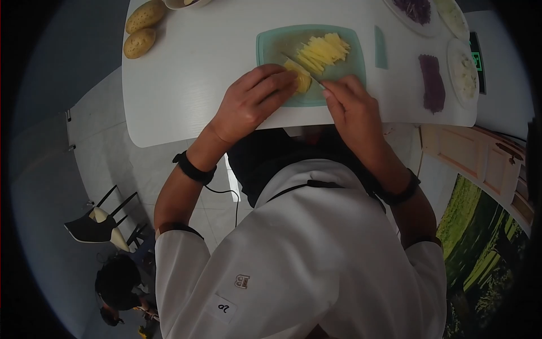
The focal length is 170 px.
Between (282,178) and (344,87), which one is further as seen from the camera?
(282,178)

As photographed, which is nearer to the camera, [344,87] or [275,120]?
[344,87]

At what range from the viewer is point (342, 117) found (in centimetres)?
23.2

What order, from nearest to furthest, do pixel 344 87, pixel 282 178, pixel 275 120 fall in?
pixel 344 87 < pixel 275 120 < pixel 282 178

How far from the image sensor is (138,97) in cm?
119.1

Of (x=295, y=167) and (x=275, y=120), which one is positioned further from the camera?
(x=295, y=167)

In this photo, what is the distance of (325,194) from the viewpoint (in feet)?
0.864

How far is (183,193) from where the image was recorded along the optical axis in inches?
10.77

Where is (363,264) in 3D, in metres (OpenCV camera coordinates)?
(0.100, 0.116, 0.154)

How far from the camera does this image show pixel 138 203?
1.254 m

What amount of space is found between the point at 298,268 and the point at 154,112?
1.794m

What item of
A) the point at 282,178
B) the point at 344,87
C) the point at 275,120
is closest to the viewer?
the point at 344,87

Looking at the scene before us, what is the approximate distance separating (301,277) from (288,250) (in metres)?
0.047

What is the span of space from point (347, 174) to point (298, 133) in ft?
2.556

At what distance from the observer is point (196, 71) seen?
1.880m

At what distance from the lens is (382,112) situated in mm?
273

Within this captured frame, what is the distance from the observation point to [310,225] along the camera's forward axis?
22.9 cm

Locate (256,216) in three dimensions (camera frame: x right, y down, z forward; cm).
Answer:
(-3.5, 9.9, 30.7)

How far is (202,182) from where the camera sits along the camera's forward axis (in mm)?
297

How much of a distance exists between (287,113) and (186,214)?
27.0 cm

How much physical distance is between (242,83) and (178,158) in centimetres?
17.2

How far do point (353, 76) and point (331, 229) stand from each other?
0.224 metres

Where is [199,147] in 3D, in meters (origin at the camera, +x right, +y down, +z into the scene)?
(-0.123, -0.024, 0.265)
